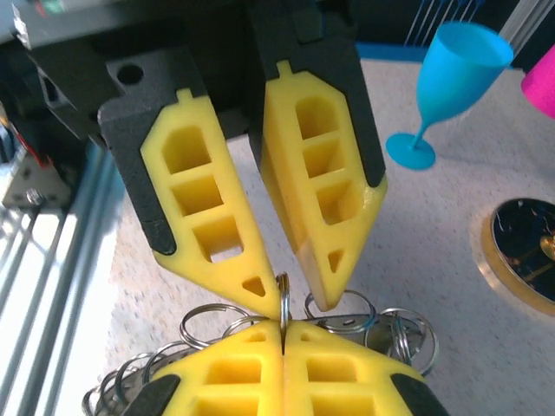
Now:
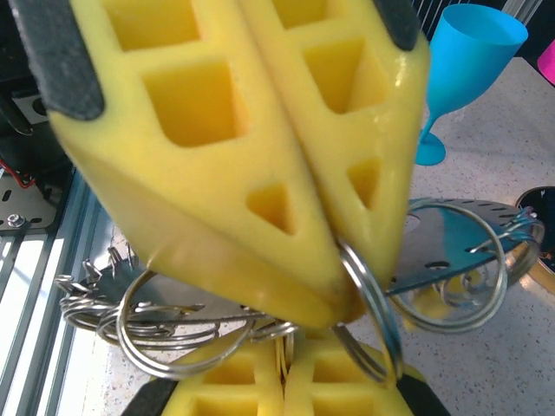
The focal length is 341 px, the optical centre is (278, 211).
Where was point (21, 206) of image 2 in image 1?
[39, 184]
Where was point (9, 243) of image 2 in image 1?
[26, 215]
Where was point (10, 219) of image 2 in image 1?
[31, 197]
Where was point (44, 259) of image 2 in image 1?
[58, 233]
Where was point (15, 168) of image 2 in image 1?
[35, 148]
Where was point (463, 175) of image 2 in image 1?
[449, 182]
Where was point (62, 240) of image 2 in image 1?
[74, 217]
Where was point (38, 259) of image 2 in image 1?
[55, 234]
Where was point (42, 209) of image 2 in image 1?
[58, 188]
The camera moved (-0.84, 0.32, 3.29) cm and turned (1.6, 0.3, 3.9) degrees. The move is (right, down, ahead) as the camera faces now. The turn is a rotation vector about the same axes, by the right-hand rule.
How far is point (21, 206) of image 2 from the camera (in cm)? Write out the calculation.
Same point in image 1: (39, 184)
Lens distortion: small
Corrected for the turn = (39, 184) rotated by (-1.6, -0.3, -3.9) degrees = (36, 210)
Parallax in x = 36 - 21 = 15 px
Pixels from centre = 36 - 278 = -242 px
Depth = (focal length * move right - pixels from centre * move ahead) / parallax = (341 * (-0.84) - (-242) * 3.29) / 15 = (-286.44 - (-796.18)) / 15 = 509.74 / 15 = 34.0 cm
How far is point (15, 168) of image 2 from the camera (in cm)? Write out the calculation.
Same point in image 1: (35, 148)
Lens distortion: small
Corrected for the turn = (35, 148) rotated by (-1.6, -0.3, -3.9) degrees = (30, 174)
Parallax in x = 30 - 15 = 15 px
Pixels from centre = 30 - 278 = -248 px
Depth = (focal length * move right - pixels from centre * move ahead) / parallax = (341 * (-0.84) - (-248) * 3.29) / 15 = (-286.44 - (-815.92)) / 15 = 529.48 / 15 = 35.3 cm
